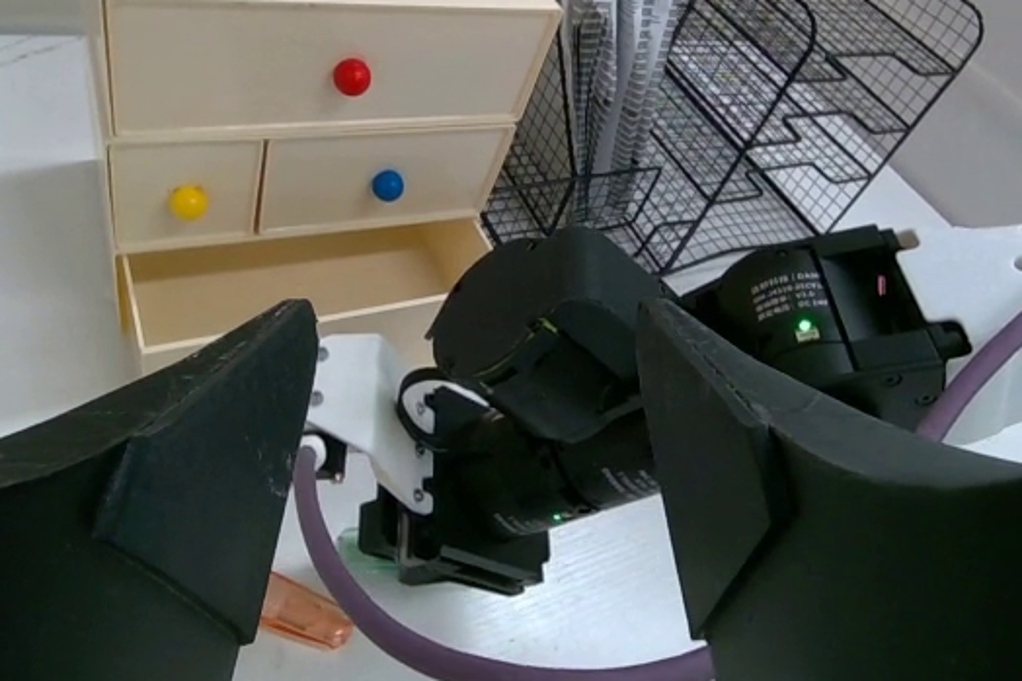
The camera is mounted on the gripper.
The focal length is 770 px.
Q: With the camera looking straight north, which compass direction, east or west, leads from the yellow knob at (190, 201) toward the red knob at (350, 73)?
[A] west
[B] east
A: B
Q: Cutting the print down the middle and keeping only the left piece, would you still have most of the yellow knob at (190, 201)?
[A] yes
[B] no
A: A
